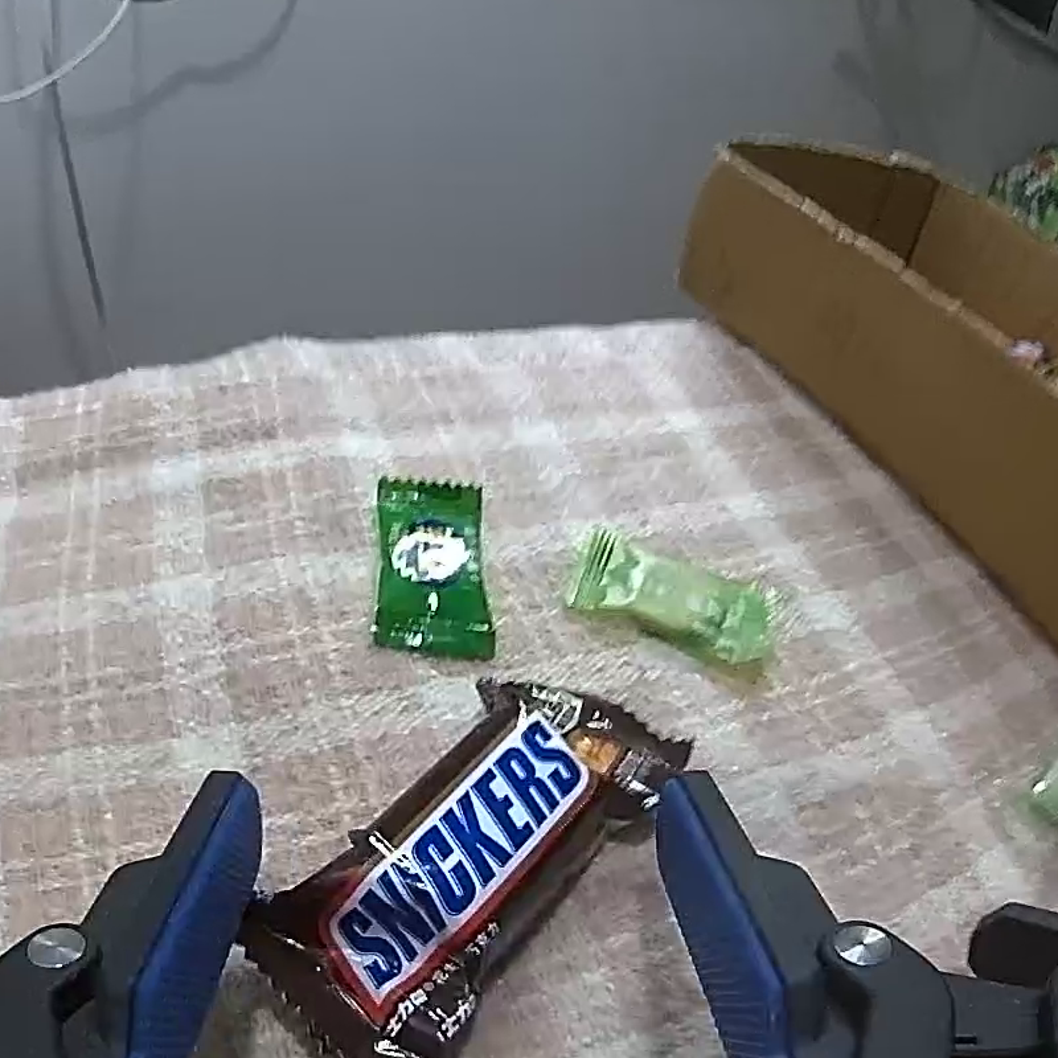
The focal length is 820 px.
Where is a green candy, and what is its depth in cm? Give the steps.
Location: (434, 607)
Edge pixels: (379, 566), (482, 569)
Apparent size = sqrt((482 - 379)**2 + (569 - 566)**2) = 103 px
Real size ~ 2.2 cm
Distance = focal length * real size / apparent size = 820 * 2.2 / 103 = 17.5 cm
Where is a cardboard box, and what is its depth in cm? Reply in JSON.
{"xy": [889, 291], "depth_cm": 19.7}
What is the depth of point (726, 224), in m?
0.252
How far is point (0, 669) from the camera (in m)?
0.145
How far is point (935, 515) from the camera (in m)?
0.215
